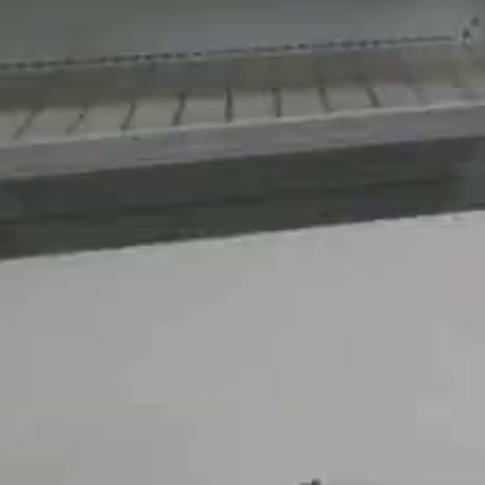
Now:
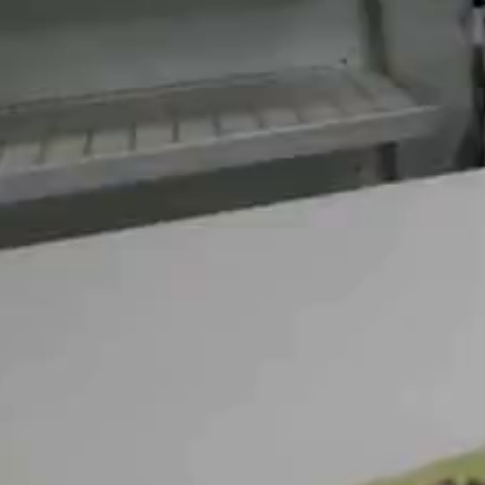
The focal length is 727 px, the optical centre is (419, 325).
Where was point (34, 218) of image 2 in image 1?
[116, 184]
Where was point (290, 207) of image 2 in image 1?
[439, 224]
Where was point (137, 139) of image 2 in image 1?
[234, 108]
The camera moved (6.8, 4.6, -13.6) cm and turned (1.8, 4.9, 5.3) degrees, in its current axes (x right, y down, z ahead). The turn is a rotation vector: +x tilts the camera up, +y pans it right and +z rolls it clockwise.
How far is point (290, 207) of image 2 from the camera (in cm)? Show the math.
Match in image 1: (439, 224)
Lens distortion: small
Corrected for the turn = (439, 224) rotated by (-1.8, -4.9, -5.3) degrees = (369, 248)
Shift in x = 369 − 290 = 79 px
Pixels from centre = 369 − 419 = -50 px
Depth = (focal length × move right − pixels from centre × move ahead) / shift = (727 × 6.8 − (-50) × (-13.6)) / 79 = (4943.6 − 680) / 79 = 4263.6 / 79 = 54.0 cm
